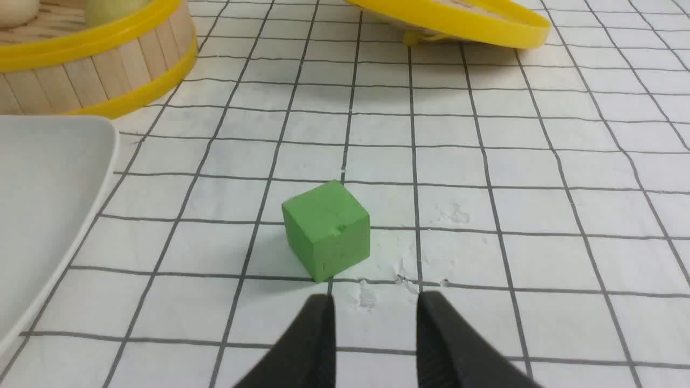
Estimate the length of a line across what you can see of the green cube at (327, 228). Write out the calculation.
Actual span ≈ 4.6 cm
Edge pixels: (308, 191), (348, 267)
Span in the image = √((348 - 308)² + (267 - 191)²) = 86 px
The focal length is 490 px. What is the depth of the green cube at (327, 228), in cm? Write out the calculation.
Depth = focal length · actual span / span in the image = 490 · 4.6 / 86 = 26.2 cm
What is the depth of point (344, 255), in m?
0.255
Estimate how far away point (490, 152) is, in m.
0.337
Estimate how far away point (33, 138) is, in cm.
32.6
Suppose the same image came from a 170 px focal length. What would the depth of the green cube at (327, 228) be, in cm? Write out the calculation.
Depth = focal length · actual span / span in the image = 170 · 4.6 / 86 = 9.1 cm
